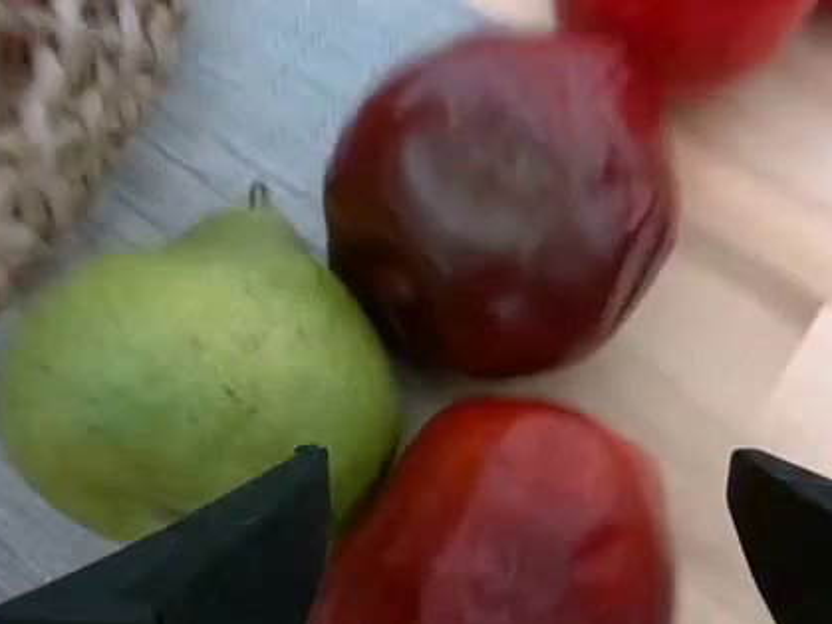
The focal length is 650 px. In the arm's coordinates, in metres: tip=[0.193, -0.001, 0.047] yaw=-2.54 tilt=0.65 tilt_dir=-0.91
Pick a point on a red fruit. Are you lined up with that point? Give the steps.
Red fruit: at (485, 567)
Where the gripper would land, going straight down: (539, 473)
Offset right in the image: about -0.010 m
Offset up in the image: about -0.016 m
Image right, in the arm's axes = (cos(yaw), sin(yaw)) = (cos(-2.54), sin(-2.54)) = (-0.824, -0.566)
Image up, in the arm's axes = (-sin(yaw), cos(yaw)) = (0.566, -0.824)
Move = offset right * image right + offset up * image up = -0.010 * (-0.824, -0.566) + (-0.016) * (0.566, -0.824) = (-0.001, 0.019) m
Goal = tip + move = (0.193, -0.001) + (-0.001, 0.019) = (0.192, 0.018) m
Length of the move = sqrt((-0.001)^2 + 0.019^2) = 0.019 m
Lined up (within 0.02 m)? 0.019 < 0.02, so yes
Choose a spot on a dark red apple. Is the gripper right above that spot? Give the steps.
Dark red apple: at (501, 199)
Where the gripper would land, going straight down: (539, 473)
Offset right in the image: about -0.006 m
Offset up in the image: about 0.053 m
Image right, in the arm's axes = (cos(yaw), sin(yaw)) = (cos(-2.54), sin(-2.54)) = (-0.824, -0.566)
Image up, in the arm's axes = (-sin(yaw), cos(yaw)) = (0.566, -0.824)
Move = offset right * image right + offset up * image up = -0.006 * (-0.824, -0.566) + 0.053 * (0.566, -0.824) = (0.035, -0.040) m
Goal = tip + move = (0.193, -0.001) + (0.035, -0.040) = (0.228, -0.041) m
Length of the move = sqrt(0.035^2 + (-0.040)^2) = 0.053 m
Lined up (within 0.02 m)? 0.053 >= 0.02, so no
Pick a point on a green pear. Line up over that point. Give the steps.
Green pear: at (189, 388)
Where the gripper would land, going straight down: (539, 473)
Offset right in the image: about -0.064 m
Offset up in the image: about 0.015 m
Image right, in the arm's axes = (cos(yaw), sin(yaw)) = (cos(-2.54), sin(-2.54)) = (-0.824, -0.566)
Image up, in the arm's axes = (-sin(yaw), cos(yaw)) = (0.566, -0.824)
Move = offset right * image right + offset up * image up = -0.064 * (-0.824, -0.566) + 0.015 * (0.566, -0.824) = (0.061, 0.024) m
Goal = tip + move = (0.193, -0.001) + (0.061, 0.024) = (0.254, 0.023) m
Length of the move = sqrt(0.061^2 + 0.024^2) = 0.066 m
Lined up to begin with (within 0.02 m)? 0.066 >= 0.02, so no
